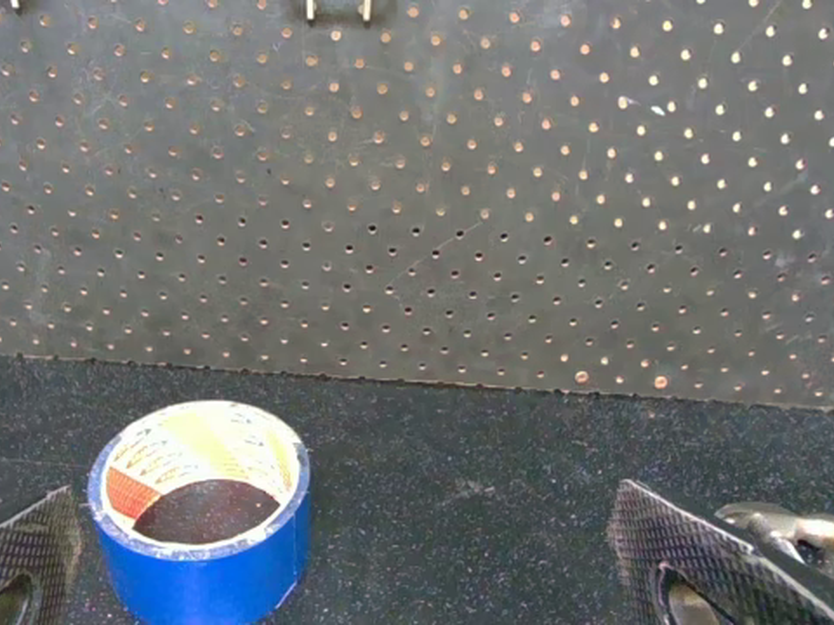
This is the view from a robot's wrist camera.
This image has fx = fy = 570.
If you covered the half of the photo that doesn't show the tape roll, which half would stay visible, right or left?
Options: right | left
left
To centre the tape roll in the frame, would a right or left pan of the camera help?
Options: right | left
left
